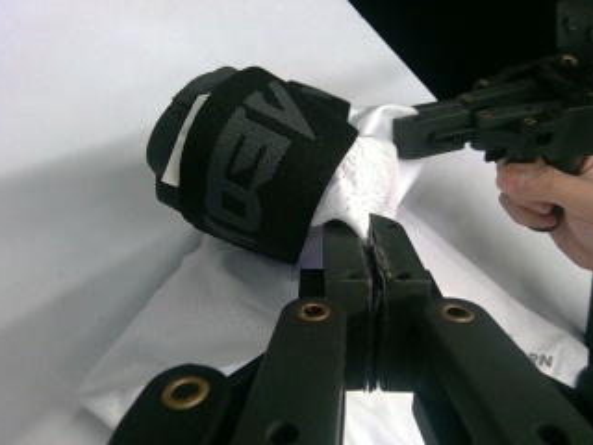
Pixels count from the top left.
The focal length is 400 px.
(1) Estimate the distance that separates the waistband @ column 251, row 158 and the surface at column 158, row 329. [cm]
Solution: 9.3 cm
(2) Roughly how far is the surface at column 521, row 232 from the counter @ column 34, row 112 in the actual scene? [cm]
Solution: 37.9 cm
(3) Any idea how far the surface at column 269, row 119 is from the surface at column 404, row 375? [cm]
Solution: 6.3 cm
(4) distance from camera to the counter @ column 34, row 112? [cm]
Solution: 18.1 cm
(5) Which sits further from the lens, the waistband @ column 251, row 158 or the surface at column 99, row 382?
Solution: the surface at column 99, row 382
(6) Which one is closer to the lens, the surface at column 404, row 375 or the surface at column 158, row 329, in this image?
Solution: the surface at column 404, row 375
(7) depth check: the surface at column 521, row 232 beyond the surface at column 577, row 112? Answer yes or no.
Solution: yes
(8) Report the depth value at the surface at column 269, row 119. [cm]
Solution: 9.3 cm
